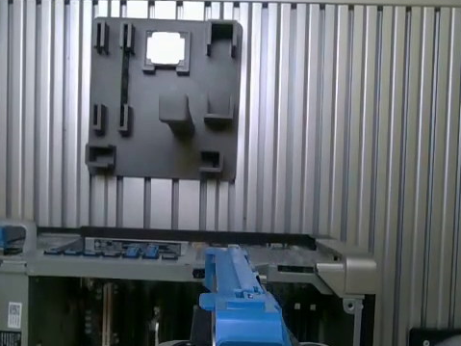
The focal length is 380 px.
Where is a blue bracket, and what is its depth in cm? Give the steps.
Pixel: (250, 329)
Opposite edges: (215, 344), (286, 330)
Size in the image = √((286 − 215)² + (344 − 330)²) = 72 px
Actual size ≈ 2.2 cm
Depth = focal length × actual size ÷ size in the image = 380 × 2.2 ÷ 72 = 11.6 cm
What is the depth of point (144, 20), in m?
0.52
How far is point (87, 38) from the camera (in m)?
0.53
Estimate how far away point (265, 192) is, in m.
0.53
